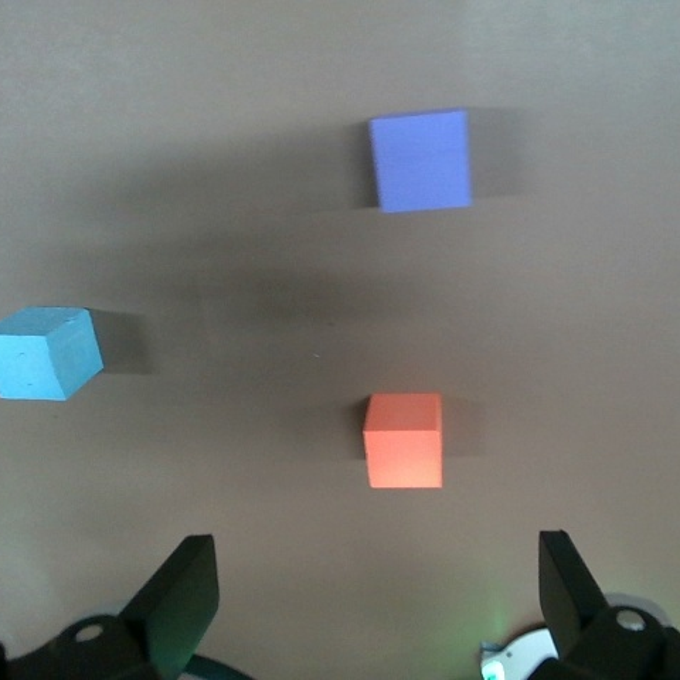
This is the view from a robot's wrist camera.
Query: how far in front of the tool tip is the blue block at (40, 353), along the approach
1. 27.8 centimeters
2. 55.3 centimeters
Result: 1. 27.8 centimeters
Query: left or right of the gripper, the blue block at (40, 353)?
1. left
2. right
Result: 1. left
